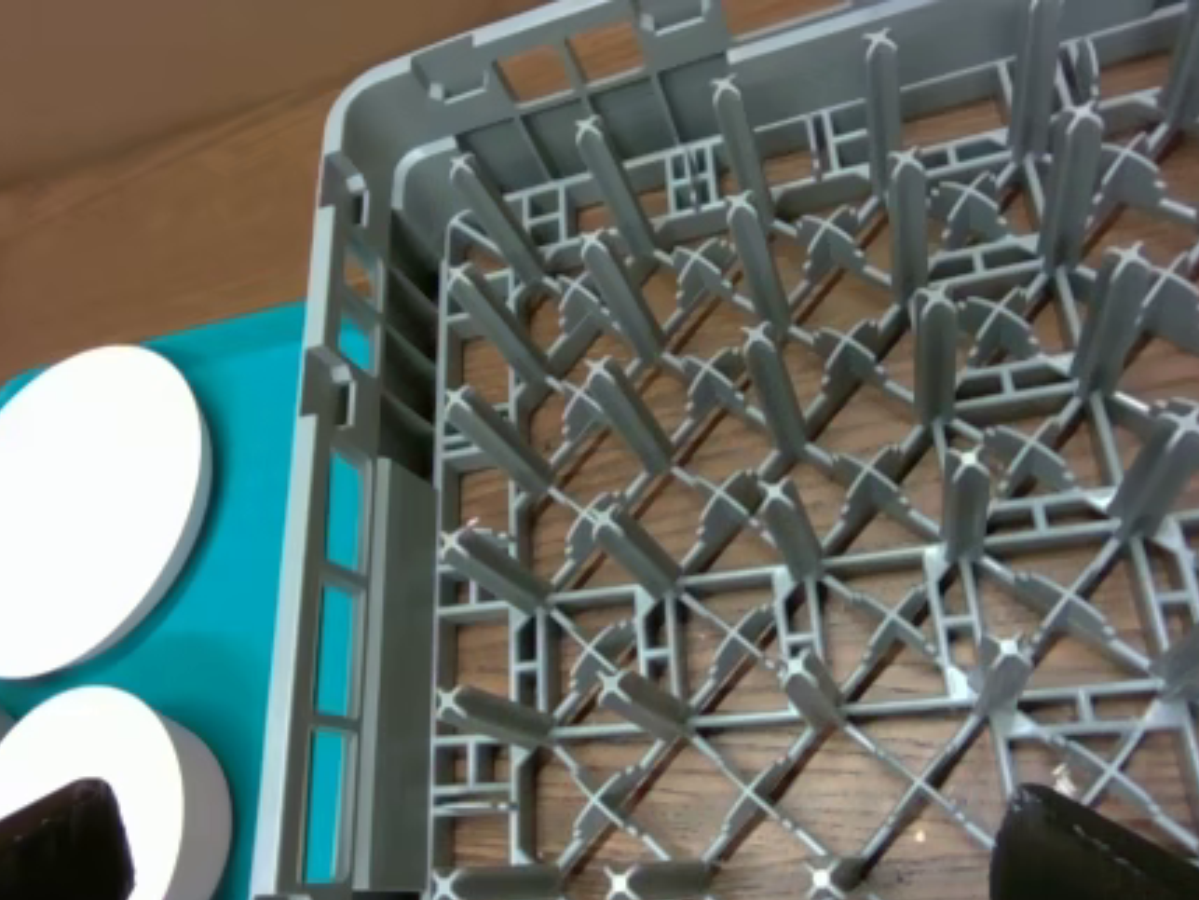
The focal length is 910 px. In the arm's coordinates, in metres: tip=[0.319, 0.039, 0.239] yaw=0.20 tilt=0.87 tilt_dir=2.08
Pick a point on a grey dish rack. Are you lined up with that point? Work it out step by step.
Grey dish rack: pixel (951, 350)
Where the gripper would land, going straight down: (803, 855)
Error right in the picture ≈ 0.068 m
Error up in the picture ≈ 0.160 m
Picture right, in the arm's axes = (cos(yaw), sin(yaw)) = (cos(0.20), sin(0.20)) = (0.980, 0.199)
Picture up, in the arm's axes = (-sin(yaw), cos(yaw)) = (-0.199, 0.980)
Move = error right × picture right + error up × picture up = 0.068 × (0.980, 0.199) + 0.160 × (-0.199, 0.980) = (0.035, 0.170) m
Goal = tip + move = (0.319, 0.039) + (0.035, 0.170) = (0.354, 0.209) m
Length of the move = √(0.035² + 0.170²) = 0.174 m
Lined up (within 0.02 m)? 0.174 ≥ 0.02, so no
